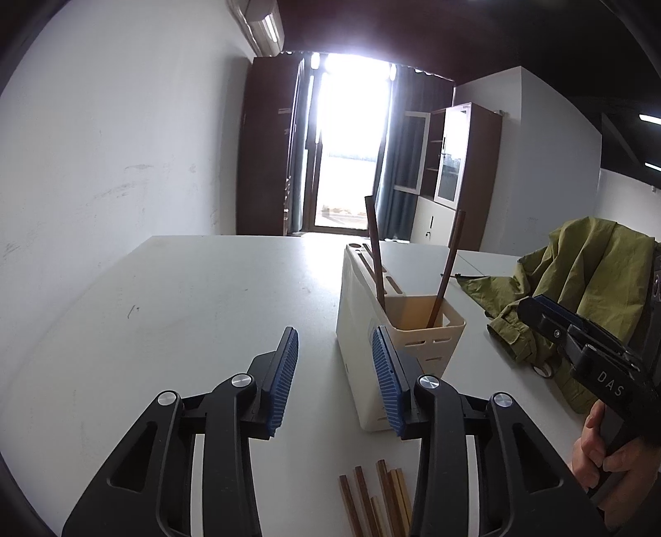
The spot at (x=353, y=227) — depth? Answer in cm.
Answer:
About 354.3 cm.
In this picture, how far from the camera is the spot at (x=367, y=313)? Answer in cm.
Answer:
About 25.8 cm.
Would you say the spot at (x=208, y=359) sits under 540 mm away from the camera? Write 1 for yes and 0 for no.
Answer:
1
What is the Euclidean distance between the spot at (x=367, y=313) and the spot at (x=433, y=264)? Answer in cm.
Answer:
About 59.2 cm.
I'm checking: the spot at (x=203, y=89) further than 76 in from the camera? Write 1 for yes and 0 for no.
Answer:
0
